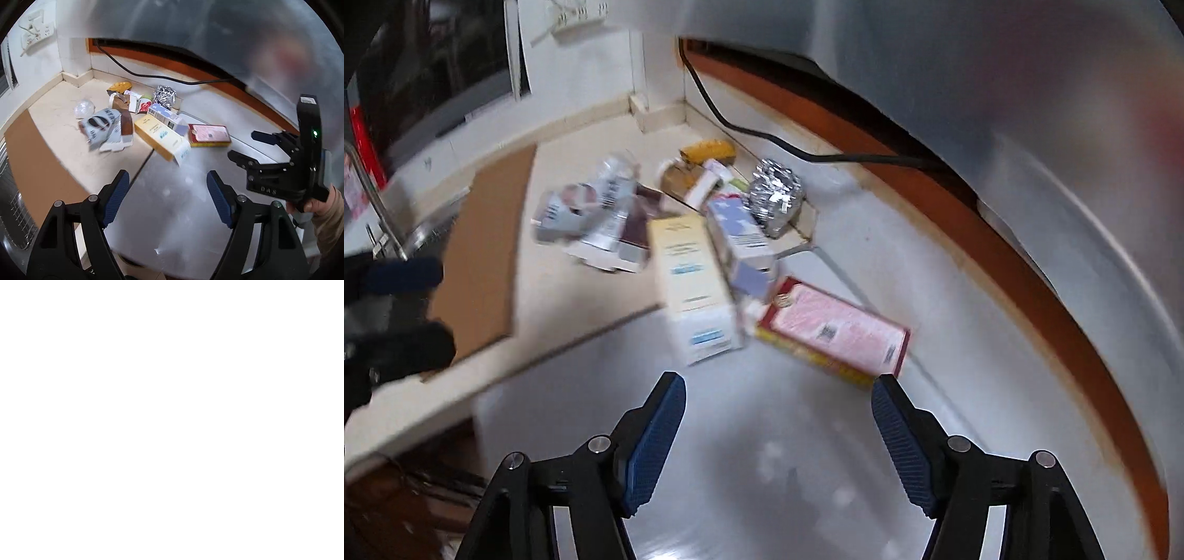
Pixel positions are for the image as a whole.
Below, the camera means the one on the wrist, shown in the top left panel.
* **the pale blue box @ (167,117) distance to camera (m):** 0.343
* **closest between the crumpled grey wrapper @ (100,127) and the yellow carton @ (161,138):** crumpled grey wrapper
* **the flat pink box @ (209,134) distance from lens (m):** 0.369
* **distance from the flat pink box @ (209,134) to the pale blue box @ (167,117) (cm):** 13.0
